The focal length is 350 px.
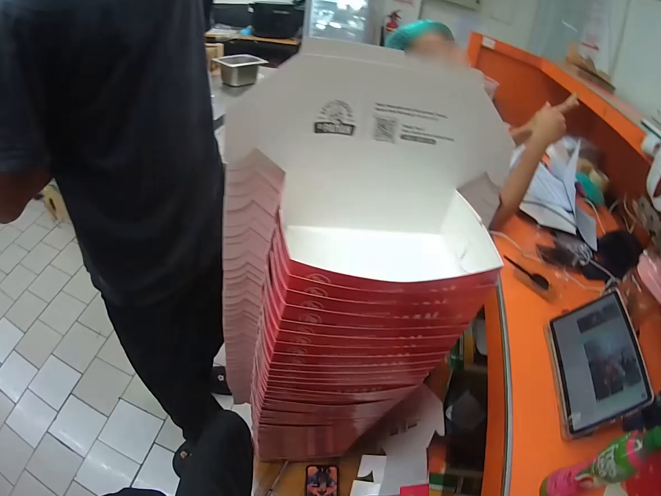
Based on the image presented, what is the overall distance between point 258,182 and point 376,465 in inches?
22.81

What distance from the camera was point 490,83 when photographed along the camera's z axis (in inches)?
46.53

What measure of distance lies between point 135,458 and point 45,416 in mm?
387

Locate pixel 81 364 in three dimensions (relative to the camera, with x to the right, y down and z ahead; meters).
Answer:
(-0.934, 0.474, 1.026)

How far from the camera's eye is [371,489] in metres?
0.546

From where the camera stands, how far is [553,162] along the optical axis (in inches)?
44.92

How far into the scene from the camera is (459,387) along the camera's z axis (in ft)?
3.729

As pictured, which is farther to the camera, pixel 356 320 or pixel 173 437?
pixel 173 437

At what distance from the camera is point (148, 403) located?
3.372ft

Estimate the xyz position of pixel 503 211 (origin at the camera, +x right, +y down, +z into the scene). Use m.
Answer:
(0.426, -0.081, 0.772)

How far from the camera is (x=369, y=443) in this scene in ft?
2.050

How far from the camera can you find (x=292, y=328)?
27.6 cm

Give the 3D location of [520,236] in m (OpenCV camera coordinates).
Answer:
(0.485, -0.022, 0.786)

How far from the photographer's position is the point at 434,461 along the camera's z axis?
3.000ft

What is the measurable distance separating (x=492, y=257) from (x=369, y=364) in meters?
0.153

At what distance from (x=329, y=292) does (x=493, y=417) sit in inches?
18.12

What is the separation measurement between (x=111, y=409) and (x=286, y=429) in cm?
77.2

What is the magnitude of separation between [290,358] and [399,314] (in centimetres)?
10.7

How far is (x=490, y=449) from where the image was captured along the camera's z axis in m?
0.455
